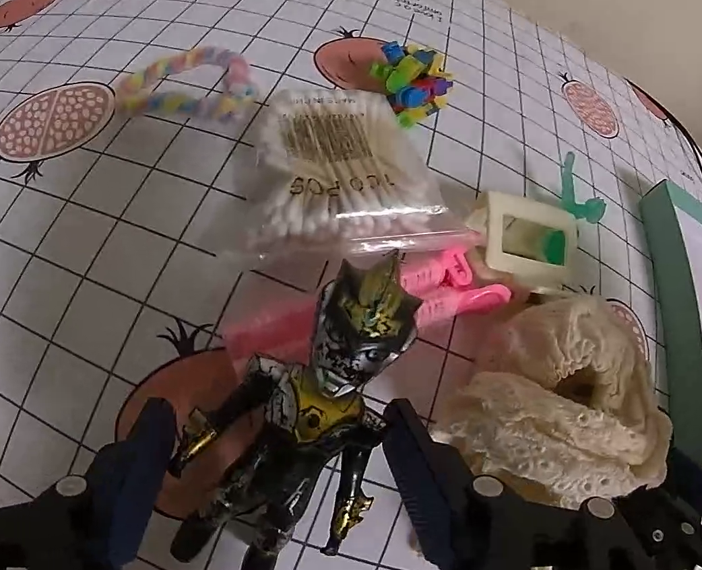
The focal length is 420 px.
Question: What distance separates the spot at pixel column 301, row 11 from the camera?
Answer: The depth of the spot at pixel column 301, row 11 is 24 cm.

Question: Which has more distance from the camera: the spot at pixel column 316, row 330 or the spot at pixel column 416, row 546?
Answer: From the camera's viewpoint, the farther of the spot at pixel column 416, row 546 and the spot at pixel column 316, row 330 is the spot at pixel column 416, row 546.

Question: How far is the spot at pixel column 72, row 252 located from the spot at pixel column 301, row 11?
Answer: The 3D distance between the spot at pixel column 72, row 252 and the spot at pixel column 301, row 11 comes to 22 cm.

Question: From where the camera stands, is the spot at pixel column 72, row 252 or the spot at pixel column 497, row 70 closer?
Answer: Of the spot at pixel column 72, row 252 and the spot at pixel column 497, row 70, the lower depth value goes to the spot at pixel column 72, row 252.

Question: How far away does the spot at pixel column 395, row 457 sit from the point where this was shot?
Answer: The camera sees the spot at pixel column 395, row 457 at a depth of 10 cm.

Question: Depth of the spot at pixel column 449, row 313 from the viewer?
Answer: Seen from the camera, the spot at pixel column 449, row 313 lies at a depth of 15 cm.

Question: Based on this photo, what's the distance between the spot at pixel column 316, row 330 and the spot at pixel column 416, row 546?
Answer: The spot at pixel column 416, row 546 lies at a distance from the spot at pixel column 316, row 330 of about 10 cm.

